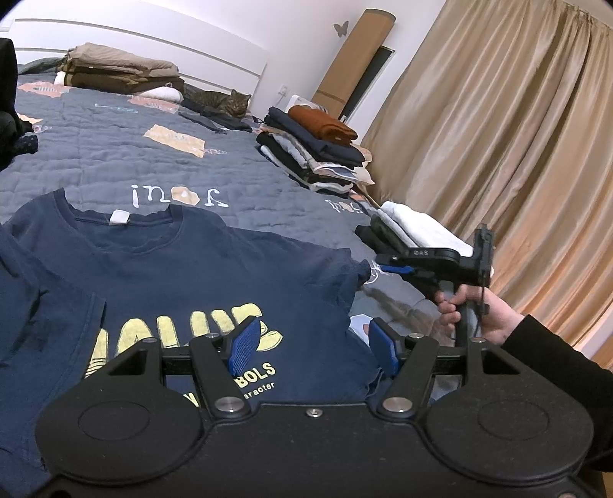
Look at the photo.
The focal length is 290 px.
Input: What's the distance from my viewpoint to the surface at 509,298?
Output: 50.4 inches
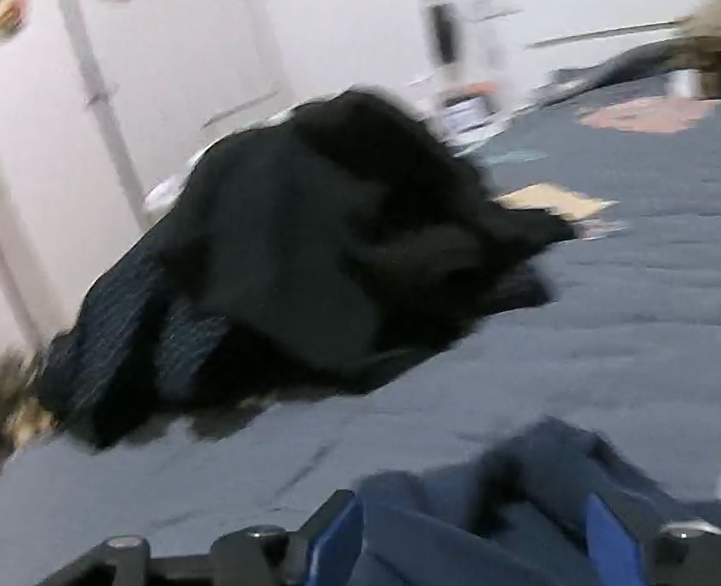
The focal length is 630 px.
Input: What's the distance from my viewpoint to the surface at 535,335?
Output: 19.3 inches
